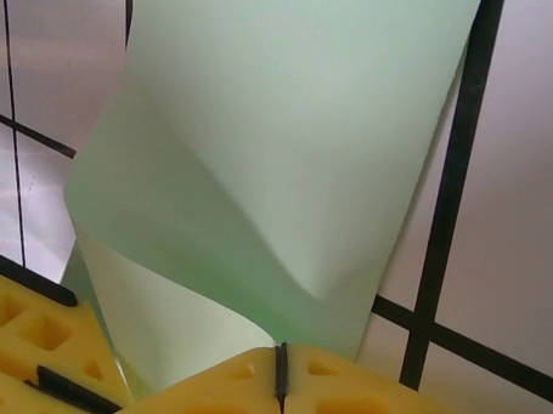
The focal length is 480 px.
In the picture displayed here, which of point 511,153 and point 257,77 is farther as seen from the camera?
point 257,77

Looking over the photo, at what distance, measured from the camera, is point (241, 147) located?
110 millimetres

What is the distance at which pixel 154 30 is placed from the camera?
12.6 centimetres

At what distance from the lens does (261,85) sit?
0.338ft

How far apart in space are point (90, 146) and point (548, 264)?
5.05 inches

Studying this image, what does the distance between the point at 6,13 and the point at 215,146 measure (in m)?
0.14

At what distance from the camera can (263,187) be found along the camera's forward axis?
0.350 feet

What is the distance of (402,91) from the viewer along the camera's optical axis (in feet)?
0.27

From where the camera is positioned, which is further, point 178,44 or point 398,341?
point 178,44

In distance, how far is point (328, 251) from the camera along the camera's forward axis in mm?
98

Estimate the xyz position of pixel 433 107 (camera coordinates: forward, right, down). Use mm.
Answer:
(77, 25, -16)

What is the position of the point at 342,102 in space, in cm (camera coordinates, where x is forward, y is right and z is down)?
(8.9, 1.2, -2.0)

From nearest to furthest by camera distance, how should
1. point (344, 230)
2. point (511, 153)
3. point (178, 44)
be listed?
point (511, 153)
point (344, 230)
point (178, 44)

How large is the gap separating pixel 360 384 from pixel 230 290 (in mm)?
49

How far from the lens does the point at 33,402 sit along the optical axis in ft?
0.29

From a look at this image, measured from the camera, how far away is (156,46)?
12.7 cm

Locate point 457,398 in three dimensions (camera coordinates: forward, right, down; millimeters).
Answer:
(84, 32, 33)

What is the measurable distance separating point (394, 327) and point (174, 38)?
8.7 cm

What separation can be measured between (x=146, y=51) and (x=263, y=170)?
53 mm

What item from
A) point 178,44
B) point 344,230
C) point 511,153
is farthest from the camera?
point 178,44

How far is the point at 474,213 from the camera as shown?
76 millimetres

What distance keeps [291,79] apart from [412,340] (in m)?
0.06
